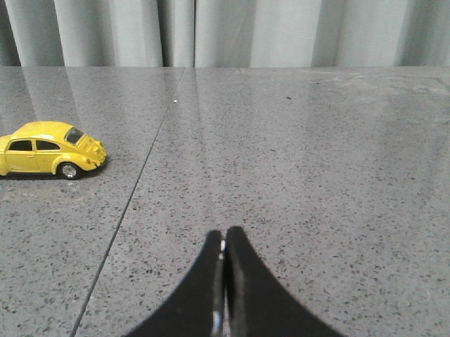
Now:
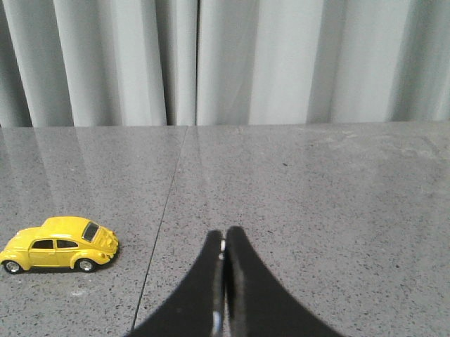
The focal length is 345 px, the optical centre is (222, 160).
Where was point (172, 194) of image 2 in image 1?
[167, 119]
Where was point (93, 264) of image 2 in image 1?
[78, 169]
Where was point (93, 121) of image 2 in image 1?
[85, 62]
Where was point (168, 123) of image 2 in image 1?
[164, 65]
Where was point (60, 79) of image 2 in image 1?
[50, 15]
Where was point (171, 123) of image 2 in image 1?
[167, 65]
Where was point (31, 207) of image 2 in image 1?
[14, 127]
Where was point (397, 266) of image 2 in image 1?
[412, 178]
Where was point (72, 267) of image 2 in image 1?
[53, 172]
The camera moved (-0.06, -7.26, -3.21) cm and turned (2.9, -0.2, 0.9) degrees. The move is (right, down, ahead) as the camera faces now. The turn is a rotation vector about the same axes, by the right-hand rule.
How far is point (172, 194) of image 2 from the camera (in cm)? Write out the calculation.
Same point in image 1: (167, 119)
Lens distortion: small
Corrected for the turn = (167, 119) rotated by (-2.9, 0.2, -0.9) degrees = (168, 137)
Parallax in y = 137 - 194 = -57 px
Pixels from centre = 137 - 160 = -23 px
Depth = (focal length * move down - pixels from centre * move ahead) / parallax = (345 * (-7.26) - (-23) * (-3.21)) / (-57) = (-2504.7 - 73.83) / (-57) = -2578.53 / (-57) = 45.2 cm
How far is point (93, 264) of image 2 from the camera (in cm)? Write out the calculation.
Same point in image 1: (78, 169)
Lens distortion: small
Corrected for the turn = (78, 169) rotated by (-2.9, 0.2, -0.9) degrees = (79, 189)
Parallax in y = 189 - 264 = -75 px
Pixels from centre = 189 - 160 = 29 px
Depth = (focal length * move down - pixels from centre * move ahead) / parallax = (345 * (-7.26) - 29 * (-3.21)) / (-75) = (-2504.7 - (-93.09)) / (-75) = -2411.61 / (-75) = 32.2 cm
